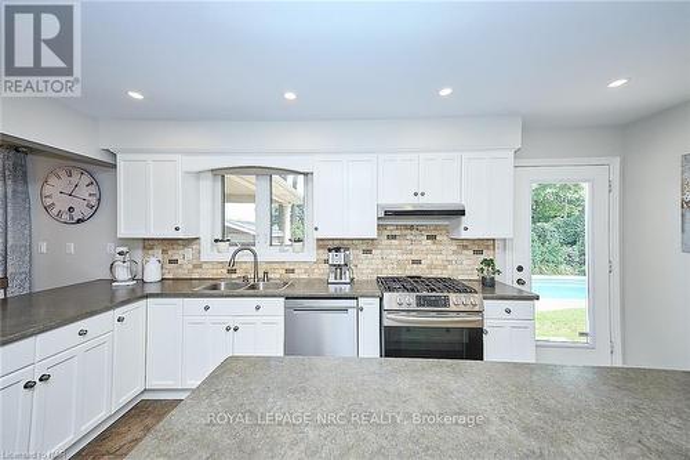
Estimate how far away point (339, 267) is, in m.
2.793
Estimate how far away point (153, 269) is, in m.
2.934
